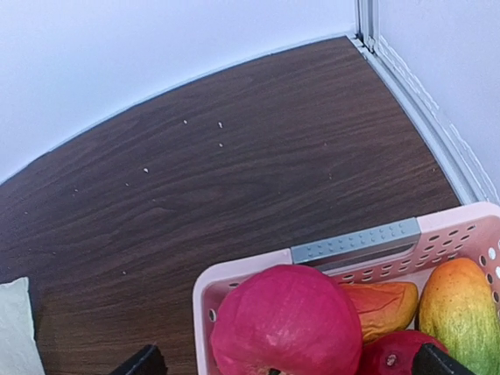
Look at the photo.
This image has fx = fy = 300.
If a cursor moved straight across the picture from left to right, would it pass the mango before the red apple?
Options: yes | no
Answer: no
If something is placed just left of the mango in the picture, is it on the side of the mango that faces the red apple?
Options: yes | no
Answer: yes
